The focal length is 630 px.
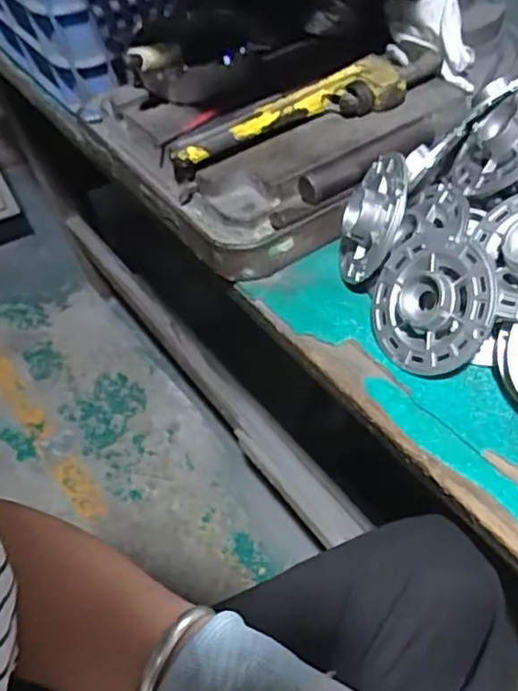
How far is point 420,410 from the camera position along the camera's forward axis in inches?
18.77

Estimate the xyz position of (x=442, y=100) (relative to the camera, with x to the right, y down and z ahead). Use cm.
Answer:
(18.9, -24.1, 66.3)

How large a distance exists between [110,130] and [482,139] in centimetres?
41.4

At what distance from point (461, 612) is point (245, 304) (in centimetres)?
33.6

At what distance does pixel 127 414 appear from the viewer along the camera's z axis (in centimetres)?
144.6

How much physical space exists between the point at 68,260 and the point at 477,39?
1296mm

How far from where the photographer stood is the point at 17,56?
0.96 meters

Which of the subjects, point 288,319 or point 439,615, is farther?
point 288,319

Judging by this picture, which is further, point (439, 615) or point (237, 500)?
point (237, 500)

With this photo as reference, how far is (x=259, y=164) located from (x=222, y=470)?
2.624ft

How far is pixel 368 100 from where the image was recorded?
647 mm

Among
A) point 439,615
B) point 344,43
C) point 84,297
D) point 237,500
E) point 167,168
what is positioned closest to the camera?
point 439,615

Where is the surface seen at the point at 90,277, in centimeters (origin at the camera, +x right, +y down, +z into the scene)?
(-40.5, -14.9, 174.0)

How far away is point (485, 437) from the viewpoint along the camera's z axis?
446mm

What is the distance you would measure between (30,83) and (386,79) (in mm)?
524

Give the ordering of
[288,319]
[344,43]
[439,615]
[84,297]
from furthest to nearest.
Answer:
[84,297] > [344,43] > [288,319] > [439,615]

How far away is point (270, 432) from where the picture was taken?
1057 millimetres

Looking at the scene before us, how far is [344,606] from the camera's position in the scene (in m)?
0.42

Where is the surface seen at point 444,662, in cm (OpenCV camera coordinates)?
(13.1, 22.7, 40.8)

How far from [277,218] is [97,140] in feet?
0.84

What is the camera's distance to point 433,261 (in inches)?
19.51

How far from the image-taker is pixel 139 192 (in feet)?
2.31

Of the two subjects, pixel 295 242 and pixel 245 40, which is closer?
pixel 295 242
